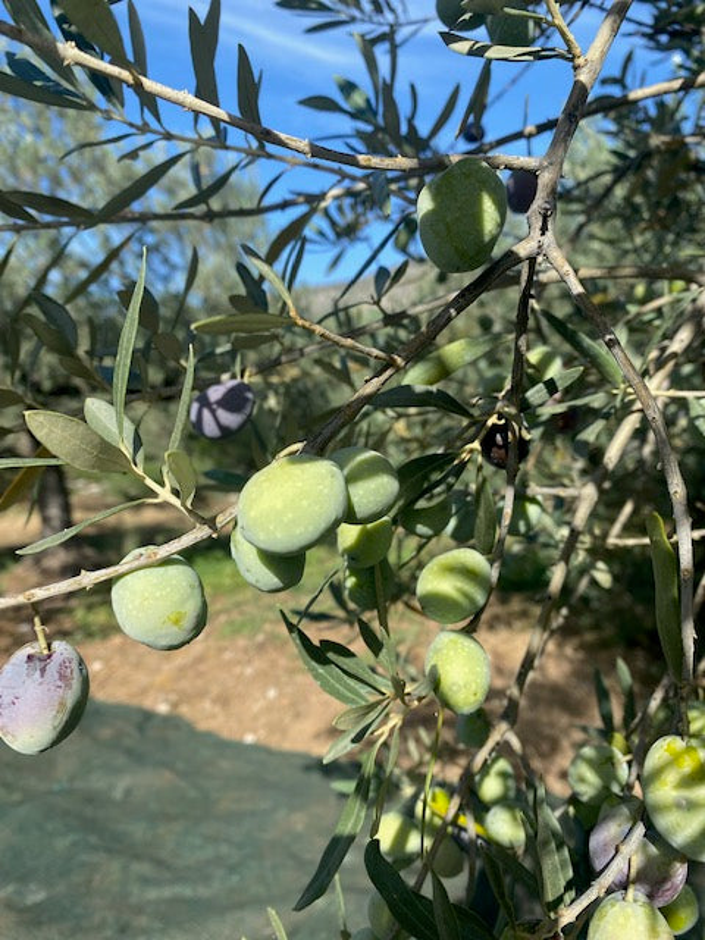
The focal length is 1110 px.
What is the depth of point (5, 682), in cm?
23.9
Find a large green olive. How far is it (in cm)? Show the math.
Position in the image: (461, 215)
Edge pixels: (447, 270), (476, 160)
Size in pixels = √((476 − 447)² + (270 − 160)²) = 114 px
True size ≈ 2.6 cm
Depth = focal length × true size / size in pixels = 1110 × 2.6 / 114 = 25.3 cm
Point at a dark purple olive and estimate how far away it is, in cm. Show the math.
Position in the image: (645, 861)
Edge pixels: (598, 820), (677, 893)
Size in pixels = √((677 − 598)² + (893 − 820)²) = 108 px
True size ≈ 2.5 cm
Depth = focal length × true size / size in pixels = 1110 × 2.5 / 108 = 25.7 cm
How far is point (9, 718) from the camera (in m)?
0.236
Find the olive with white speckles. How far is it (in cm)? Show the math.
Position in the image: (160, 602)
Edge pixels: (118, 577), (201, 629)
Size in pixels = √((201 − 118)² + (629 − 577)²) = 98 px
True size ≈ 2.1 cm
Depth = focal length × true size / size in pixels = 1110 × 2.1 / 98 = 23.8 cm
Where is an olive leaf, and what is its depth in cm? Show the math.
Position in the image: (127, 350)
Edge pixels: (118, 438), (144, 250)
Size in pixels = √((144 − 118)² + (438 − 250)²) = 190 px
True size ≈ 3.9 cm
Depth = focal length × true size / size in pixels = 1110 × 3.9 / 190 = 22.8 cm
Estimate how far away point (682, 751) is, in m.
0.239
